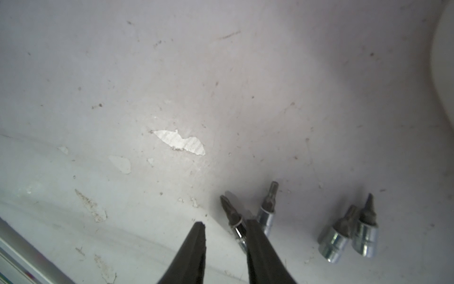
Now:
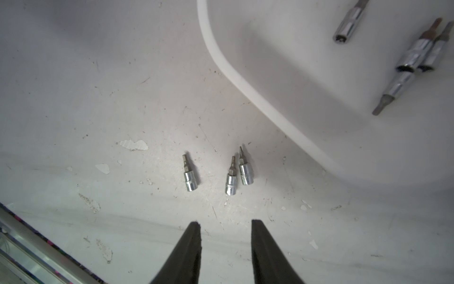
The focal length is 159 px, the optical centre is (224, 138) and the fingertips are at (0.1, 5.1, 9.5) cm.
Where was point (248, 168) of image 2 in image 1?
[374, 234]
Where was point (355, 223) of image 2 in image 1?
out of view
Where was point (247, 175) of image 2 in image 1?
[370, 244]
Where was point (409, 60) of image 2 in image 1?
out of view
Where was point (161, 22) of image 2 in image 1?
out of view
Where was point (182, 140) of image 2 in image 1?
[268, 156]
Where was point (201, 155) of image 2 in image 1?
[293, 187]
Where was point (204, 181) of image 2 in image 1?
[285, 224]
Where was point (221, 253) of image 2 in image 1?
out of view
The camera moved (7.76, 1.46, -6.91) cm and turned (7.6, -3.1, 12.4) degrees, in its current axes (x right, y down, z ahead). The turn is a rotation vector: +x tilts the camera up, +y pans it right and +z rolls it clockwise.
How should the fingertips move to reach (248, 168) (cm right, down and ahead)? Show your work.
In image 1: (374, 234)
Lens distortion: small
Corrected for the turn = (374, 234) rotated by (-7.6, 3.1, -12.4) degrees = (428, 230)
Disparity in x = 428 - 248 = 180 px
Pixels from centre = 428 - 224 = 204 px
Depth = (focal length * move right - pixels from centre * move ahead) / disparity = (159 * 7.76 - 204 * (-6.91)) / 180 = (1233.84 - (-1409.64)) / 180 = 2643.48 / 180 = 14.7 cm
Right of the camera: about 2.3 cm
Down from the camera: about 2.6 cm
Offset = (right, down, depth) - fingertips = (2.3, 2.6, 14.7) - (0.1, 5.1, 9.5) = (2.2, -2.5, 5.2) cm
Between the fingers? no
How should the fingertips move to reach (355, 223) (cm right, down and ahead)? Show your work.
In image 1: out of view, so can't triangulate
Depth: about 14.7 cm
Right of the camera: about 12.2 cm
Down from the camera: about 7.3 cm
Offset = (right, down, depth) - fingertips = (12.2, 7.3, 14.7) - (0.1, 5.1, 9.5) = (12.1, 2.2, 5.2) cm
Between the fingers? no
